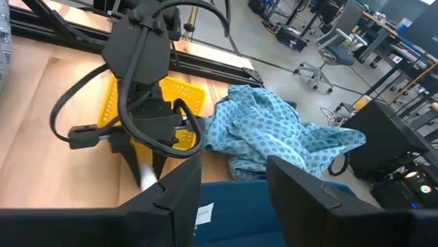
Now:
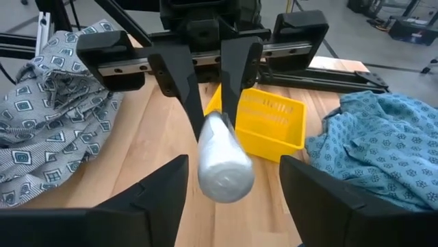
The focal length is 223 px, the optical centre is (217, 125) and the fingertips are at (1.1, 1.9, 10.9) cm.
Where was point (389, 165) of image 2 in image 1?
[251, 138]
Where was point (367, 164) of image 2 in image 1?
[239, 138]
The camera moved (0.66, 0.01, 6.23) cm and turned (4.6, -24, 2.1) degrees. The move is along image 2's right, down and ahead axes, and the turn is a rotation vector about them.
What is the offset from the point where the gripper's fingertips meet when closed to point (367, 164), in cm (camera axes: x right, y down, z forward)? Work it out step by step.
Same point in image 1: (239, 138)
Lens distortion: small, but the parallax is too slight for a reliable depth
Estimated depth ≈ 28.5 cm
Right of the camera ≈ 19.4 cm
Down from the camera ≈ 5.0 cm
From the fingertips = (right, down, depth) - fingertips = (19.4, 5.0, 28.5) - (1.1, 1.9, 10.9) = (18.3, 3.1, 17.6) cm
Between the fingers? no
